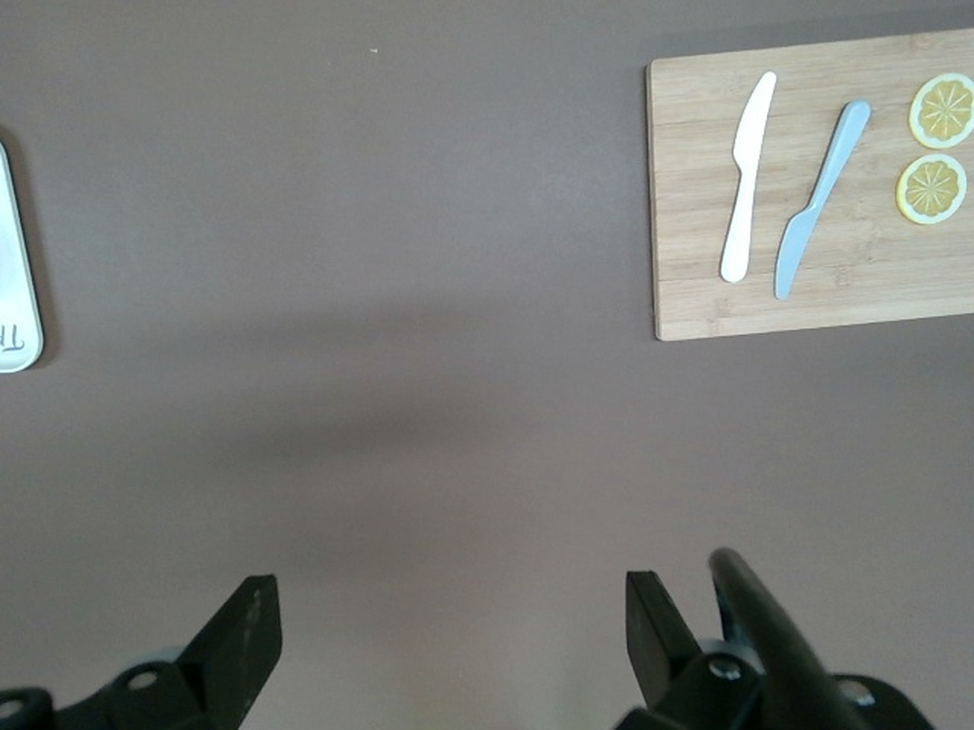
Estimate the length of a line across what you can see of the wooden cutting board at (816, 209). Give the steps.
True span ~ 23.7 cm
Edges: (801, 46), (827, 325)
Span in pixels = sqrt((827 - 801)**2 + (325 - 46)**2) = 280 px
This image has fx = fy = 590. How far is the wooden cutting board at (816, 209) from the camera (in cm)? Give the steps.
Distance from the camera = focal length * true span / span in pixels = 590 * 23.7 / 280 = 49.9 cm
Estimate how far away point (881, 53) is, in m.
0.484
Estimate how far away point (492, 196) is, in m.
0.516
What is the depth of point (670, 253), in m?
0.514
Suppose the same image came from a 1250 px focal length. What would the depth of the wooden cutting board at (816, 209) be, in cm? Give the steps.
Distance from the camera = focal length * true span / span in pixels = 1250 * 23.7 / 280 = 105.8 cm
